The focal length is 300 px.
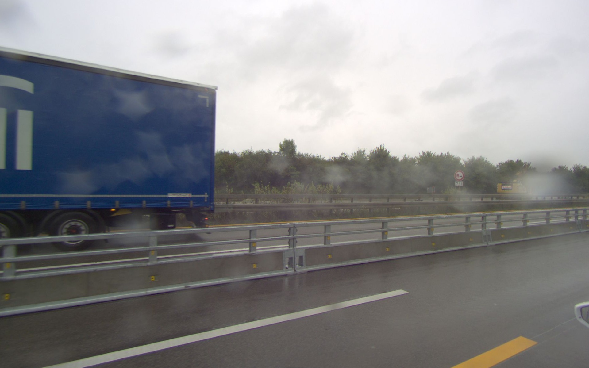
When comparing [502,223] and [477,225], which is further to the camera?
[502,223]

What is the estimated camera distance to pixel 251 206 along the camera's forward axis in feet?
27.8

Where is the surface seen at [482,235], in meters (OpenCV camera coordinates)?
(5.39, 1.37, 8.76)

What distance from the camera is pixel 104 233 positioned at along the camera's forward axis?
3878mm

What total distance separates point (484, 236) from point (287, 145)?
1476 inches

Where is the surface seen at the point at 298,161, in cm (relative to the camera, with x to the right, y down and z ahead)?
(20, -335, 4288)

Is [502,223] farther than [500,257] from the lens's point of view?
Yes

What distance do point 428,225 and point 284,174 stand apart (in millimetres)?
36034

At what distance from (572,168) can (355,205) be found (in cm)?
930

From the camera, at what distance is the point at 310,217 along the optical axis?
14249 millimetres

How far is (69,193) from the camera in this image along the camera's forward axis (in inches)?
255

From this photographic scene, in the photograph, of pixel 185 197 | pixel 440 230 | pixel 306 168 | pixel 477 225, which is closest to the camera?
pixel 440 230

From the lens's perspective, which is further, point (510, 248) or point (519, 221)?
point (519, 221)

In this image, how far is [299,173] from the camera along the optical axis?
42849mm

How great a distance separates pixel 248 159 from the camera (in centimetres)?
850

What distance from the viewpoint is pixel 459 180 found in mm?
21931

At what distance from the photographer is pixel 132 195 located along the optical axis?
23.4 feet

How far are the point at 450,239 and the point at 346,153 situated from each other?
42852 millimetres

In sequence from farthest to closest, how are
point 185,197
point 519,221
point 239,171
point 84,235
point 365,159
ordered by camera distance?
point 365,159
point 519,221
point 239,171
point 185,197
point 84,235

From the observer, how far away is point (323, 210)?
15.2 meters

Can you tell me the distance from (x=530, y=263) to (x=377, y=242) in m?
6.19

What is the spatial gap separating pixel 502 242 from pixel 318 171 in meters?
35.8

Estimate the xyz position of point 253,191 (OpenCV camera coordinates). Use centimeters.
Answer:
(-120, 14, 845)
